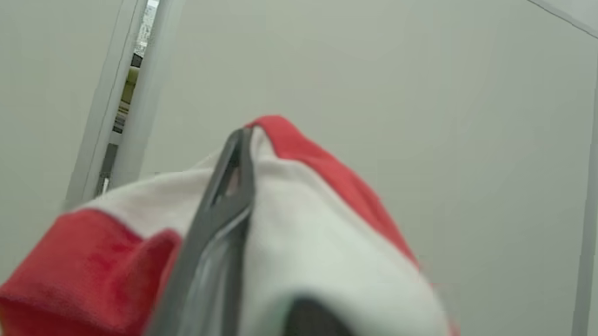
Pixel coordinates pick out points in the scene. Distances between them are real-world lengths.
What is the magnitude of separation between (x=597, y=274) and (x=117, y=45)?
1.080 meters

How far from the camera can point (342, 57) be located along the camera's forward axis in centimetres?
68.8

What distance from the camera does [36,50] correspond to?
470 mm

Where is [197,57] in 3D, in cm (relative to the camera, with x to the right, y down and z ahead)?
(-14.1, -15.3, 56.8)

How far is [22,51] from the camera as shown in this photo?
1.517ft

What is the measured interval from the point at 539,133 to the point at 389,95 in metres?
0.430

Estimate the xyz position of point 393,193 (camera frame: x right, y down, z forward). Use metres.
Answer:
(0.160, 0.042, 0.757)

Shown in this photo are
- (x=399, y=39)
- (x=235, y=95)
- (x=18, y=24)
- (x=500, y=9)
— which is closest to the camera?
(x=18, y=24)

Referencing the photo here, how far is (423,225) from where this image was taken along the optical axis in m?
0.800

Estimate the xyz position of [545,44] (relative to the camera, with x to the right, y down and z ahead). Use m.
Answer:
(0.548, -0.276, 0.959)

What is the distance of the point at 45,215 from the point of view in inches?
19.40

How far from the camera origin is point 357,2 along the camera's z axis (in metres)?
0.694

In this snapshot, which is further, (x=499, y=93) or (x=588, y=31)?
(x=588, y=31)

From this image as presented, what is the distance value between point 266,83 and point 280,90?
0.083ft

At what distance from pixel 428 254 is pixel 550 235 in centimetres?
37.8

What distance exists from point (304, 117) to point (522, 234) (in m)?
0.586

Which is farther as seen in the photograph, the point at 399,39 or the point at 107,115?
the point at 399,39

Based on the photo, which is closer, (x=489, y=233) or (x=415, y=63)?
(x=415, y=63)

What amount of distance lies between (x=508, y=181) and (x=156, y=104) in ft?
2.388

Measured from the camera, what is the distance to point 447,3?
2.609 ft

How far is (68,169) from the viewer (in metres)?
0.501

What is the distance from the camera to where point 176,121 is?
562mm

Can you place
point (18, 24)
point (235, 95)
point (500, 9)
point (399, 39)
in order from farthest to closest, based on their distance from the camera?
point (500, 9) → point (399, 39) → point (235, 95) → point (18, 24)
